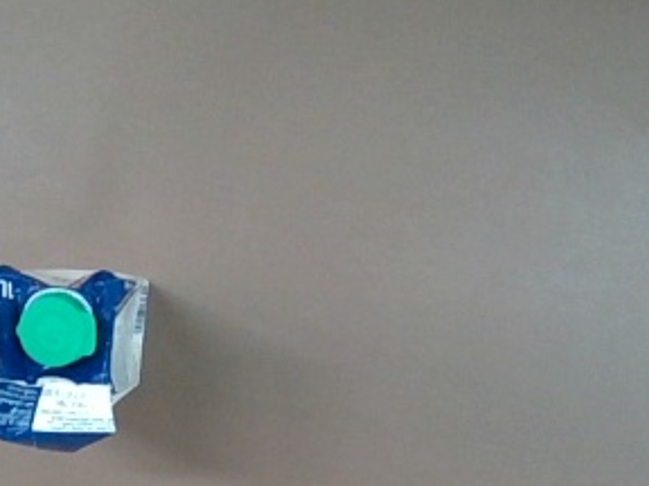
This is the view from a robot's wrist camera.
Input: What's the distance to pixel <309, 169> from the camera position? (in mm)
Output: 578 mm
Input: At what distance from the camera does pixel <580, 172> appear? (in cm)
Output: 60.5 cm
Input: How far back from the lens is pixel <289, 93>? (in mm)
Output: 578 mm
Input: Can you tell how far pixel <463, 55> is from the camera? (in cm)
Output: 59.6 cm
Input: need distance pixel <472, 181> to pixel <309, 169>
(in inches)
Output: 4.1 in
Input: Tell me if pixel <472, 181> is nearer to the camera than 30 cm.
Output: No
